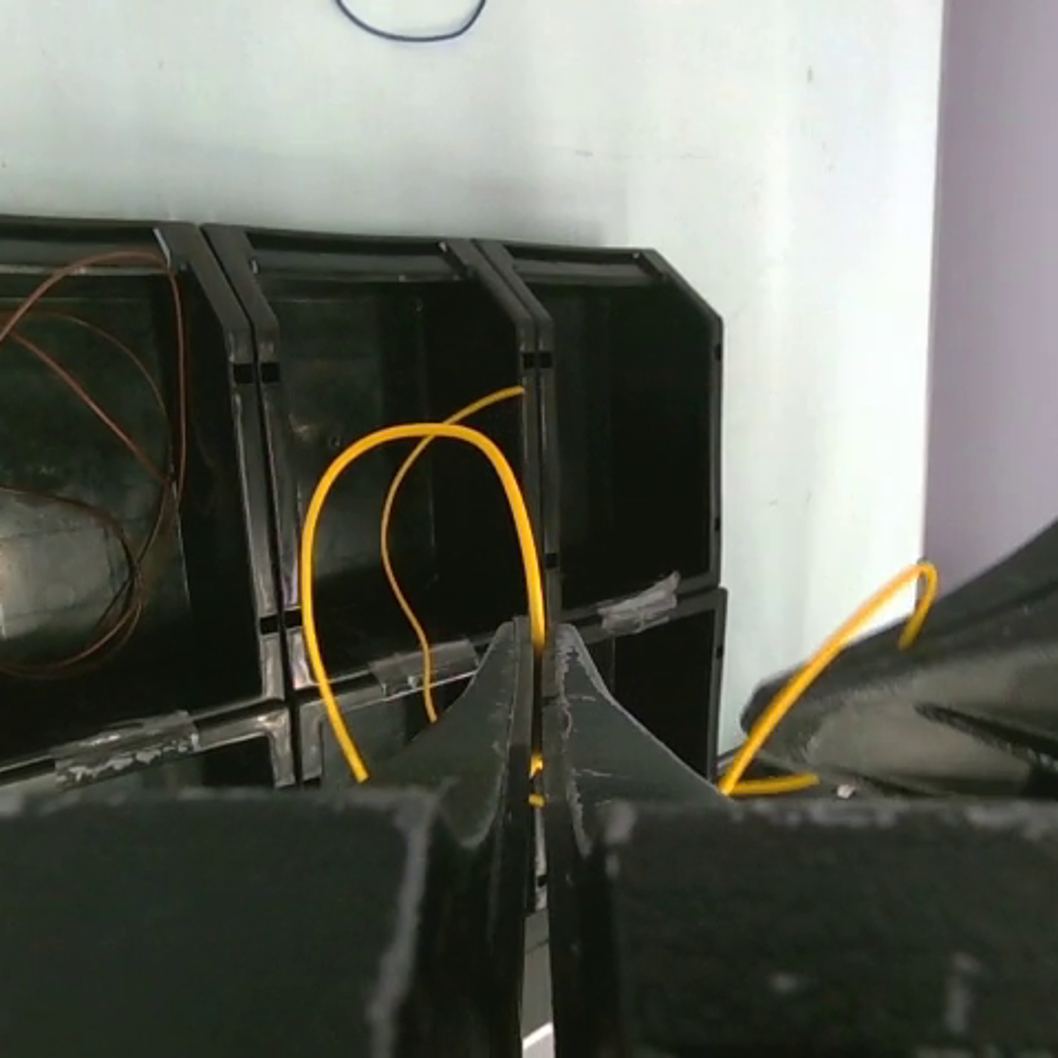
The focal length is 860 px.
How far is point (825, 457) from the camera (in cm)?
65.3
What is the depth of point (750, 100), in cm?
54.7
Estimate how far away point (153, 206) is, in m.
0.340
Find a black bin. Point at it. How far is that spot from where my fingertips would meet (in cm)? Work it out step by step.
Where the fingertips would meet: pixel (536, 638), depth ≈ 14.9 cm
Black bin: pixel (23, 571), depth ≈ 32.7 cm
Ahead = object depth − fingertip depth = 32.7 − 14.9 = 17.8 cm
Right of the fingertips ≈ -19.9 cm
Down from the fingertips ≈ -0.4 cm
Total distance = √(ahead² + right² + down²) = √(17.8² + (-19.9)² + (-0.4)²) = 26.7 cm
